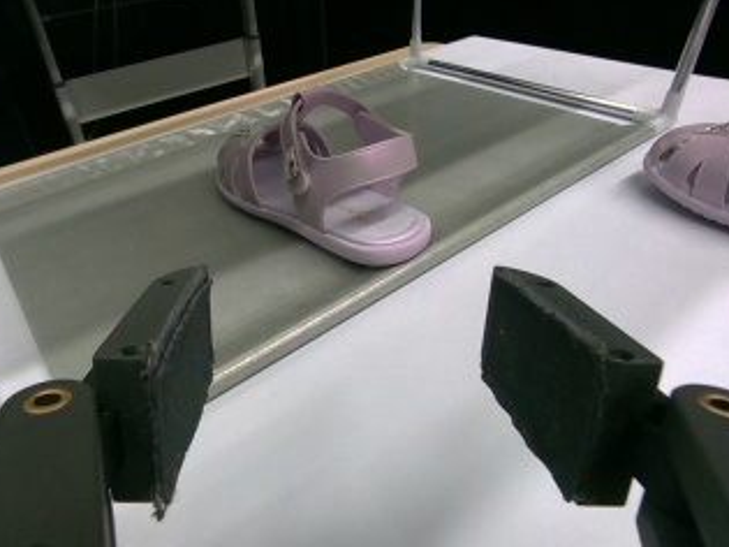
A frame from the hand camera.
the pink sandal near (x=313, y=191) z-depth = 25.4 centimeters
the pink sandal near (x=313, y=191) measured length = 11.3 centimeters
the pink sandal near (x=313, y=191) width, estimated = 8.0 centimeters
